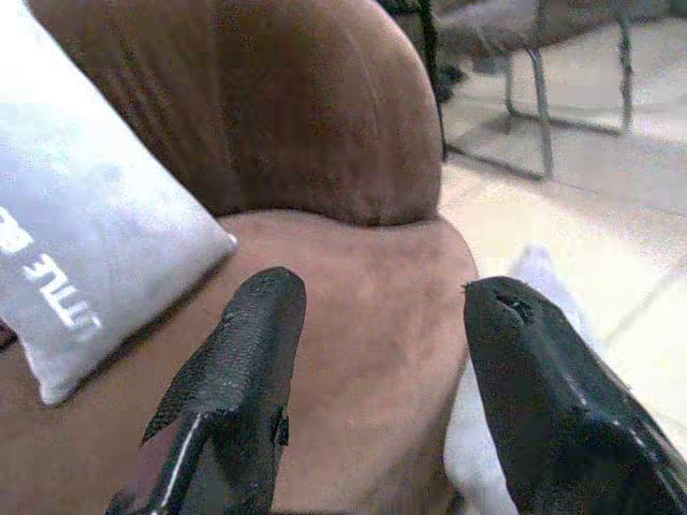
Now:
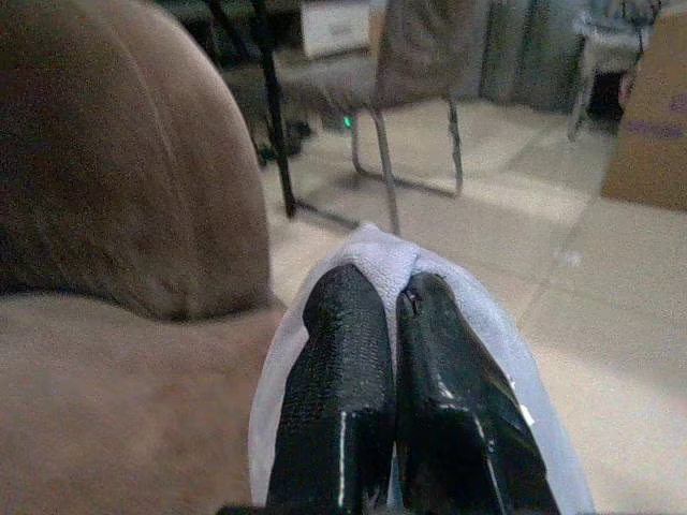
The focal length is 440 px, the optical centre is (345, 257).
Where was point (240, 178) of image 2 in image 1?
[424, 117]
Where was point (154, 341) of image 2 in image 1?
[357, 239]
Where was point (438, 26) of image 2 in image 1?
out of view
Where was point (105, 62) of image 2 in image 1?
[332, 38]
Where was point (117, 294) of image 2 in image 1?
[331, 206]
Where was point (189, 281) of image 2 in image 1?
[383, 196]
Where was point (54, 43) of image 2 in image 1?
[298, 28]
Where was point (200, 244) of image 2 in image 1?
[393, 168]
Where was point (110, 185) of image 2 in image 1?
[333, 126]
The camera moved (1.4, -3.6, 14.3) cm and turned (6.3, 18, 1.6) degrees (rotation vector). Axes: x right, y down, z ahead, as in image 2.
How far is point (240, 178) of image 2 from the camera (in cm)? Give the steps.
In image 1: (424, 117)
Lens distortion: small
With the camera's turn undone = (424, 117) rotated by (-6.3, -18, -1.6) degrees = (281, 169)
Shift in x = 281 - 240 = 41 px
Pixels from centre = 281 - 345 = -64 px
Depth = (focal length · move right - pixels from centre · move ahead) / shift = (440 · 1.4 - (-64) · 14.3) / 41 = (616 - (-915.2)) / 41 = 1531.2 / 41 = 37.3 cm
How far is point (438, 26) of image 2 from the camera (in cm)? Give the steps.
In image 1: out of view, so can't triangulate
Estimated depth ≈ 102.4 cm
